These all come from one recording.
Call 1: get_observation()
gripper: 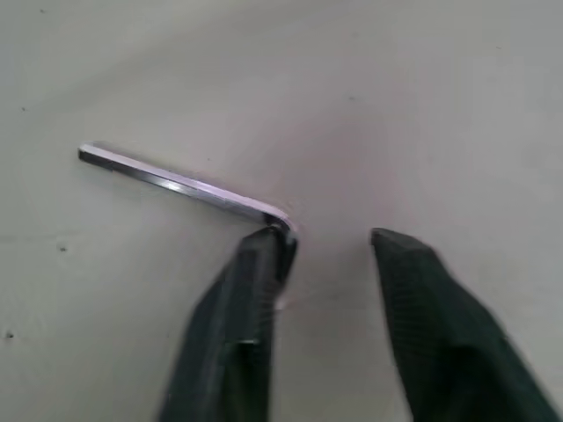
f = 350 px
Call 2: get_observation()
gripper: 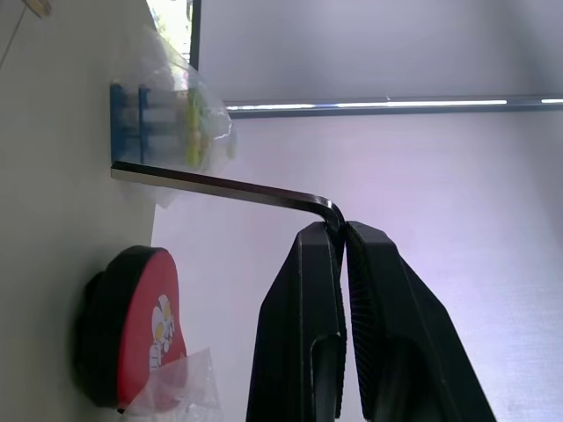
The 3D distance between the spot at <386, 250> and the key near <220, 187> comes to 5.1 centimetres.
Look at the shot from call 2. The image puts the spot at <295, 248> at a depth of 8.2 centimetres.
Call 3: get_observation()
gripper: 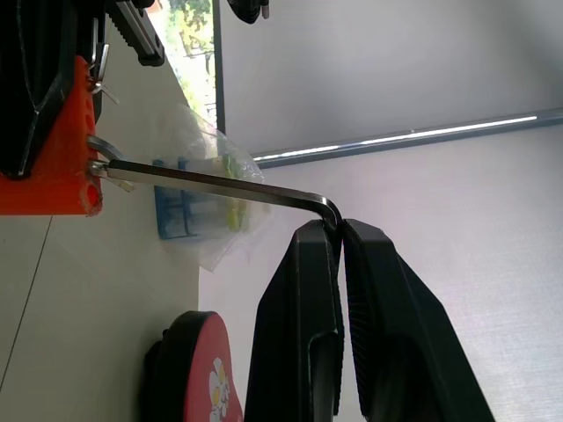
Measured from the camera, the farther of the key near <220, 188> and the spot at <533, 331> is the spot at <533, 331>.
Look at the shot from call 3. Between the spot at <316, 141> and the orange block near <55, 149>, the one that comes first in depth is the orange block near <55, 149>.
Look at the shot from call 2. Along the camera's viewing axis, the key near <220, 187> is 10.2 centimetres out.
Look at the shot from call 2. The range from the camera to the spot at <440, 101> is 84.4 centimetres.
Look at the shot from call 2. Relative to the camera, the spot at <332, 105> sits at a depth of 83.8 centimetres.
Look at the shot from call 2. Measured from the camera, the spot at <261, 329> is 6.5 centimetres away.
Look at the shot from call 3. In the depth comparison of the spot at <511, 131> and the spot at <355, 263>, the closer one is the spot at <355, 263>.
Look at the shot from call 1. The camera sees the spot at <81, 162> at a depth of 10.1 centimetres.
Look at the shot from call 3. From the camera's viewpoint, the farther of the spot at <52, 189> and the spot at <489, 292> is the spot at <489, 292>.
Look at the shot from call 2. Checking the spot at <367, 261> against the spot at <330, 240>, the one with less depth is the spot at <367, 261>.
